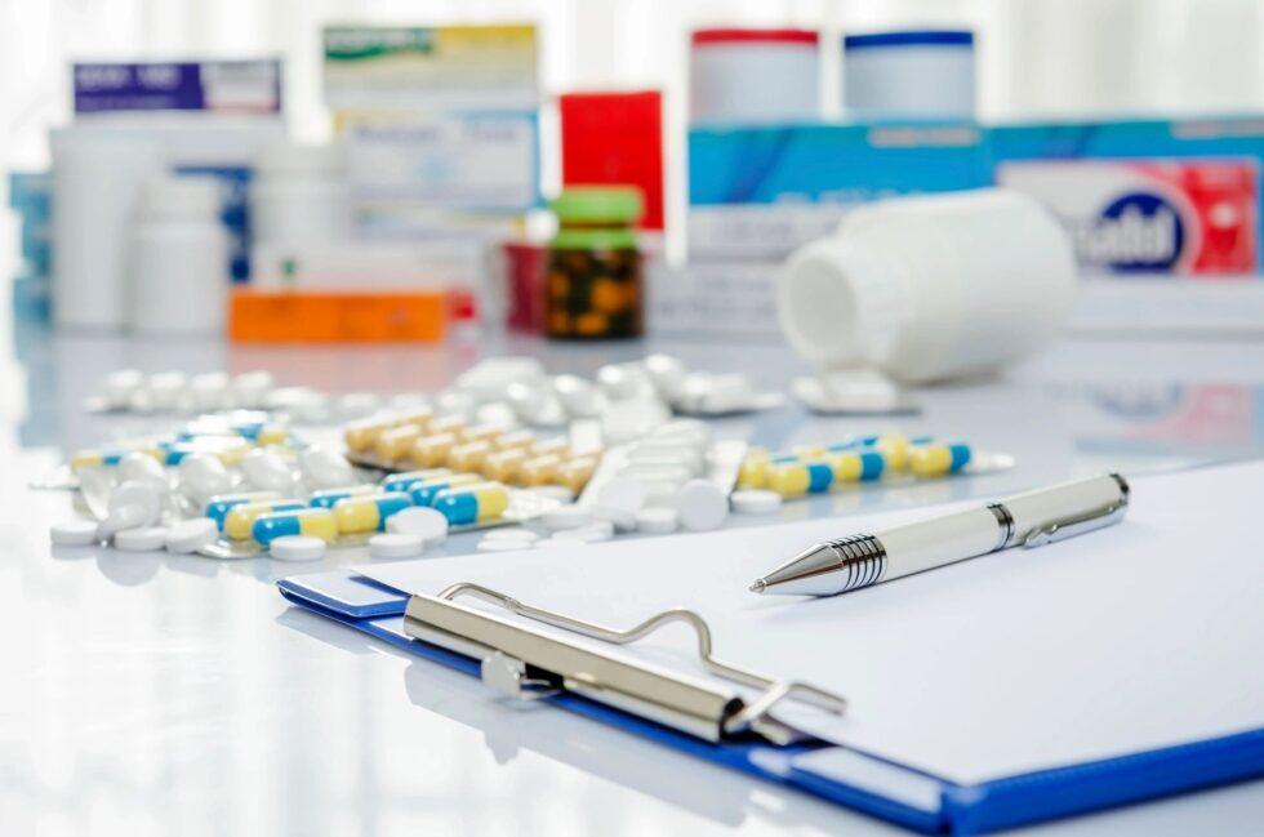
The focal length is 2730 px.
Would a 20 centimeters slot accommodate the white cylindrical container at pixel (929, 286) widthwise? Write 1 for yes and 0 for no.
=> 1
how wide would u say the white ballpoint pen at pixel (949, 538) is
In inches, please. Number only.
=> 0.5
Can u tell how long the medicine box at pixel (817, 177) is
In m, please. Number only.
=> 0.142
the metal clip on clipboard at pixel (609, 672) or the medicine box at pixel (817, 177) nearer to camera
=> metal clip on clipboard
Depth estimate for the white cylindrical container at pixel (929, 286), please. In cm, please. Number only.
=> 107.9
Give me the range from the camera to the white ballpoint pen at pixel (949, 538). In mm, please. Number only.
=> 720
